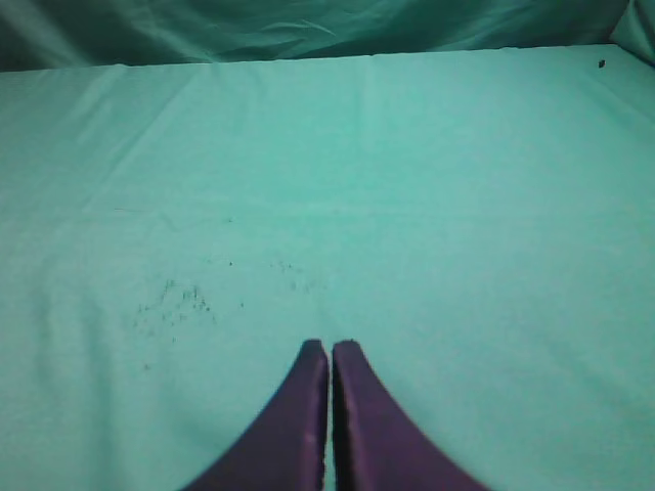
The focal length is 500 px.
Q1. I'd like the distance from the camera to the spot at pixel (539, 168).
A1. 41 cm

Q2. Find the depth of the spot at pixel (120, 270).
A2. 37 cm

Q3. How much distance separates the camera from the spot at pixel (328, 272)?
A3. 34 cm

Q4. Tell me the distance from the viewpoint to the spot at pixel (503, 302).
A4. 31 cm

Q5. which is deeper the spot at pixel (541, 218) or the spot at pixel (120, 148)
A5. the spot at pixel (120, 148)

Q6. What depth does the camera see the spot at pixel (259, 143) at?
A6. 50 cm

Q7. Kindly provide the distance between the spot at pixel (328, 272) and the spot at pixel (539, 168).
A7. 20 cm

